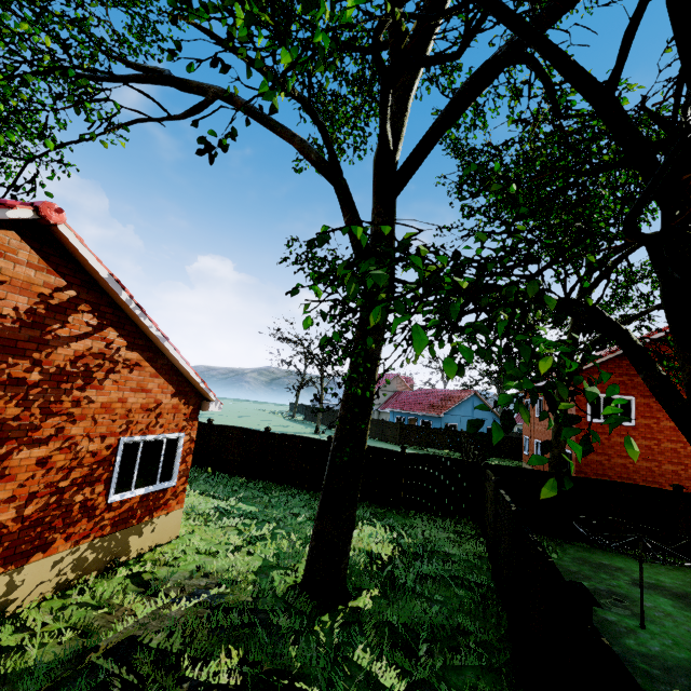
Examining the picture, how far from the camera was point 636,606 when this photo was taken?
853 centimetres

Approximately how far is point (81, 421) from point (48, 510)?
5.38 feet

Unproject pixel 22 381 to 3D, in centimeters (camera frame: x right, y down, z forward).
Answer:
(-556, 62, 595)

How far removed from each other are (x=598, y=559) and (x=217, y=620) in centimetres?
1182

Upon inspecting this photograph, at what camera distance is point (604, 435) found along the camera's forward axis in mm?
17078

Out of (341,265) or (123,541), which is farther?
(123,541)

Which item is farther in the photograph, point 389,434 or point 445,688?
point 389,434

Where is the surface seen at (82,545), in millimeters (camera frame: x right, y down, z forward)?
(-5413, 4123, 7113)

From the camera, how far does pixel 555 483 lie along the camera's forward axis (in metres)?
1.62

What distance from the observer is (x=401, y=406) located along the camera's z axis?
46094 millimetres

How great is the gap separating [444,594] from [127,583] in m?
6.94

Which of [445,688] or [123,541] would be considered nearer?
[445,688]

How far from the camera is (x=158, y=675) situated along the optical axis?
5078mm

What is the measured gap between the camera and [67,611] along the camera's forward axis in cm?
621

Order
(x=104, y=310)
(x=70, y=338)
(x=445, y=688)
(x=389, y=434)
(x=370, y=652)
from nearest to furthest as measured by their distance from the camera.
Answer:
(x=445, y=688) → (x=370, y=652) → (x=70, y=338) → (x=104, y=310) → (x=389, y=434)

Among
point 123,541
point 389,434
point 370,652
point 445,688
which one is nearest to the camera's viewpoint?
point 445,688

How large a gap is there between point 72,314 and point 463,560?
11641 mm

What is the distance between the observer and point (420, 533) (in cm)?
1145

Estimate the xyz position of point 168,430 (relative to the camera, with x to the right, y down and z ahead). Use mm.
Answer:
(-4674, 2244, 9148)

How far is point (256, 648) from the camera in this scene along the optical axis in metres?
5.78

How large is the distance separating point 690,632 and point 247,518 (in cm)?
1163

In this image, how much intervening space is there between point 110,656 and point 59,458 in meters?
3.46

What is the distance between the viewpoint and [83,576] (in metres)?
7.17
